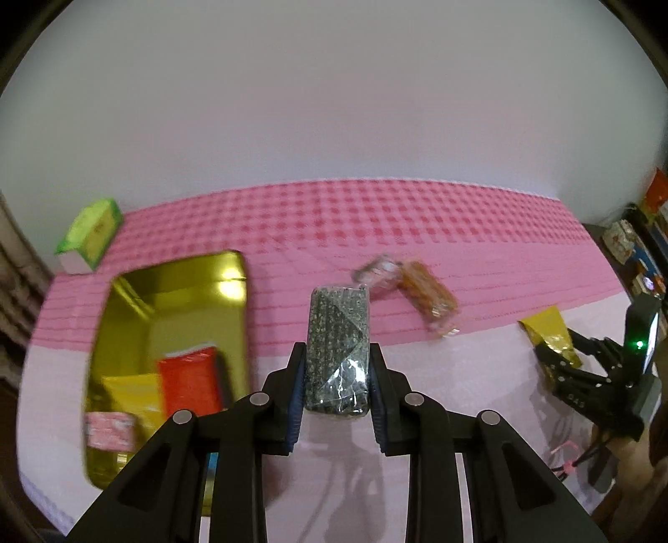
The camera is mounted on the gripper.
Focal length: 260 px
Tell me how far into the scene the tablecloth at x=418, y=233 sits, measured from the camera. 32.9 centimetres
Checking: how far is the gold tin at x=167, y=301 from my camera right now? 25.3 centimetres
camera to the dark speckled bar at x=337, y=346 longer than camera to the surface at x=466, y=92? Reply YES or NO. NO
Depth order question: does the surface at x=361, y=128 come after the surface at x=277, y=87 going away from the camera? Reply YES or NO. YES
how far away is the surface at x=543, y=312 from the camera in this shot 24.0 centimetres
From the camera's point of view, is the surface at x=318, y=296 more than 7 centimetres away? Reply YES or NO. YES
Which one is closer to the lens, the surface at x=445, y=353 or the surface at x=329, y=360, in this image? the surface at x=329, y=360
